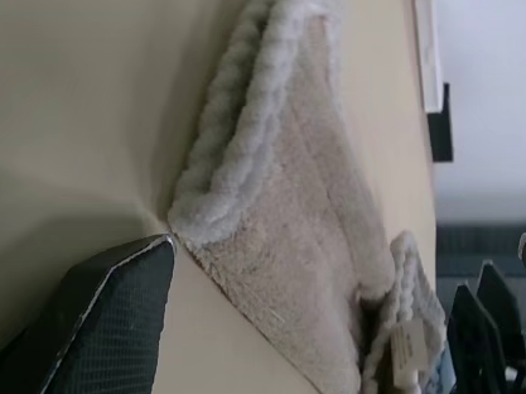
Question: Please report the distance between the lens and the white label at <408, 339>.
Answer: That's 24.1 cm.

